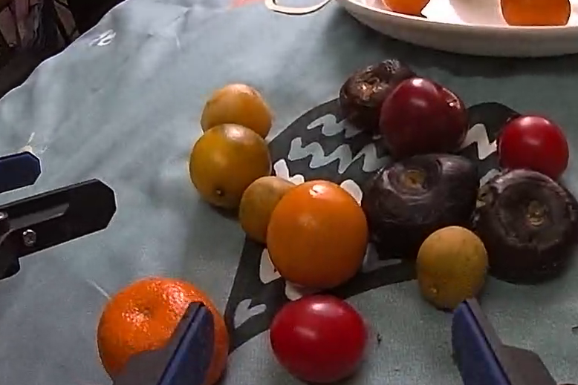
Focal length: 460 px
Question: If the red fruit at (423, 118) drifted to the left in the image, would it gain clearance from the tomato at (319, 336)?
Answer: no

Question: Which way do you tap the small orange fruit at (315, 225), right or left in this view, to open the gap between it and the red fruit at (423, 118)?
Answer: left

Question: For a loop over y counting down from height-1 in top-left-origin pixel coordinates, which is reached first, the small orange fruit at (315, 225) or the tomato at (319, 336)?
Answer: the tomato

